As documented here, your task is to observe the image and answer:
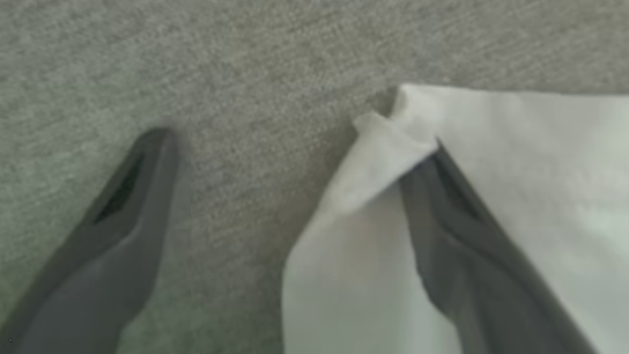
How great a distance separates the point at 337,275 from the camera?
0.097m

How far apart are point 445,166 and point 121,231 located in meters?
0.050

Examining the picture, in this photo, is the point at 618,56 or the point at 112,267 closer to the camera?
the point at 112,267

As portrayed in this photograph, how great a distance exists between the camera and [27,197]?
8.9cm

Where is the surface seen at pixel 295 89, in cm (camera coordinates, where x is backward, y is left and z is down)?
(-9.3, 0.3, -1.5)

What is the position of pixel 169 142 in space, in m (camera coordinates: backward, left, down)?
(-0.089, 0.023, -0.006)

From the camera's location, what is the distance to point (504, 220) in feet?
0.323

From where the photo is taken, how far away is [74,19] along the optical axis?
87mm

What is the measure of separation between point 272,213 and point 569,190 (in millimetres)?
49

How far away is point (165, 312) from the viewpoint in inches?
3.70

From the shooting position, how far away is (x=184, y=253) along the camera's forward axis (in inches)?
3.67

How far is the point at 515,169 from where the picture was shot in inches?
3.85

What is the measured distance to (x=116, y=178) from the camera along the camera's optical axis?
0.285 ft

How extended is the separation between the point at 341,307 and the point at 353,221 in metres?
0.014

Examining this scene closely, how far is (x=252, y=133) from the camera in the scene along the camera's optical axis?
9.3cm

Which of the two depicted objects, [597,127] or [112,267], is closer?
[112,267]

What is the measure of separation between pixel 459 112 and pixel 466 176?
11mm

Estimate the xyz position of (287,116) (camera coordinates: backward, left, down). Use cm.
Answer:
(-9.3, 0.4, -1.0)

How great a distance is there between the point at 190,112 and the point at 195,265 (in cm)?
2.5

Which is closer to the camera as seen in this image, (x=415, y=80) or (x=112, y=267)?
(x=112, y=267)

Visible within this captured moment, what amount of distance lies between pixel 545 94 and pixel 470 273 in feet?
0.129
